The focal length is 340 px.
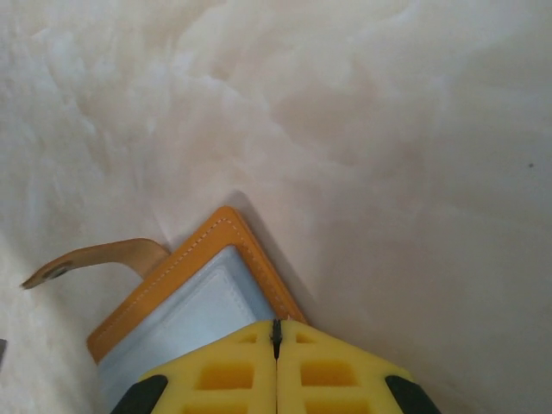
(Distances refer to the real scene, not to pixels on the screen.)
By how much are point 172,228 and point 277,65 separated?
0.076m

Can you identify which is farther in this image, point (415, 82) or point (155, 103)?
point (155, 103)

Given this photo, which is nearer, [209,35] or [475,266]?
[475,266]

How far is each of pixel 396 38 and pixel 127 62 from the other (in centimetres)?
12.2

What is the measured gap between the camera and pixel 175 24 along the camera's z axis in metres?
0.138

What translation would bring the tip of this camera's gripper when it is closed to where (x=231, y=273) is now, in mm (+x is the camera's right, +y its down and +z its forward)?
(-15, -14, 20)

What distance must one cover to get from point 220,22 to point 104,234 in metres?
0.112

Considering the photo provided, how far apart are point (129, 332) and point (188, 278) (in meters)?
0.042

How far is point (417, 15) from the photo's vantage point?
0.291 ft

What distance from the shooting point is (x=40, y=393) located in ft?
0.682

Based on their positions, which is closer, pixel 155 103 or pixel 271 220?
pixel 271 220

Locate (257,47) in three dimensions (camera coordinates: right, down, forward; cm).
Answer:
(-0.6, -5.6, 11.6)

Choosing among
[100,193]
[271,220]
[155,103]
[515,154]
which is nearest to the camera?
[515,154]

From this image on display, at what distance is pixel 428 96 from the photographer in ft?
0.287

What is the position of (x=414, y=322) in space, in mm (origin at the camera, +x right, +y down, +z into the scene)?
(37, 30, 90)

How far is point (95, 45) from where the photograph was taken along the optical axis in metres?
0.170

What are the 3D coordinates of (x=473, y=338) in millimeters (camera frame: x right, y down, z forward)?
(49, 32, 83)

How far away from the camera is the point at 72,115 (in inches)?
7.21

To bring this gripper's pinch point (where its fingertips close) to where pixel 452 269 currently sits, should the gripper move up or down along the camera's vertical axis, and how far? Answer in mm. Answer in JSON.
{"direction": "up", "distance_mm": 20}

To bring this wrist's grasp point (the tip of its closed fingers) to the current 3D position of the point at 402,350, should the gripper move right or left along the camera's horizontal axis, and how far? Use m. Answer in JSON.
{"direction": "right", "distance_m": 0.034}

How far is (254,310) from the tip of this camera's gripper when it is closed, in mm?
17

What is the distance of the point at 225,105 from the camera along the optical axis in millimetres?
124

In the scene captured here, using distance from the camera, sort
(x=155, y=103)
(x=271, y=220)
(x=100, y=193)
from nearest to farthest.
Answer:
(x=271, y=220)
(x=155, y=103)
(x=100, y=193)

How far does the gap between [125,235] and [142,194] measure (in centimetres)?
2.3

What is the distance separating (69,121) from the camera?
185 millimetres

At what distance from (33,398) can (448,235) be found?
0.857 ft

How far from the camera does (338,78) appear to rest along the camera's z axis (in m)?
0.101
